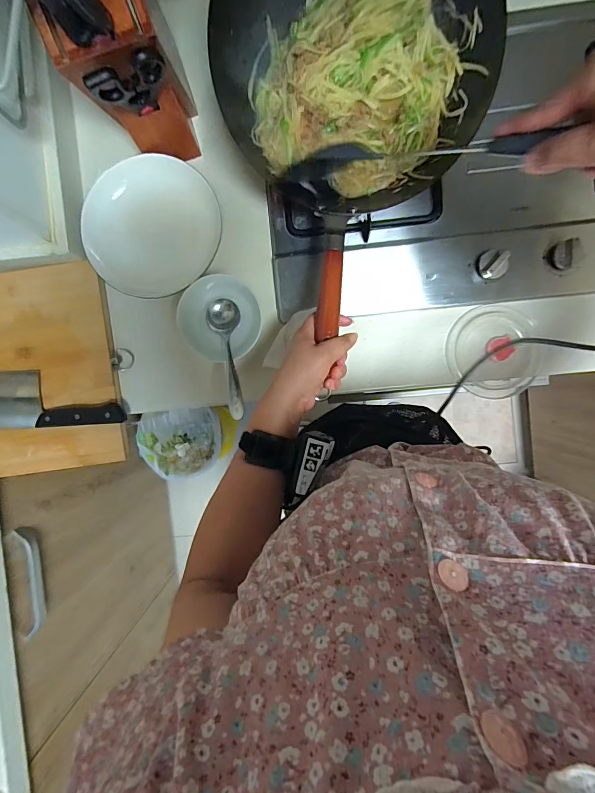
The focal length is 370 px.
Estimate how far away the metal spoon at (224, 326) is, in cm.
50.9
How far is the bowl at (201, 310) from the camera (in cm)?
52.1
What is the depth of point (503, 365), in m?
0.522
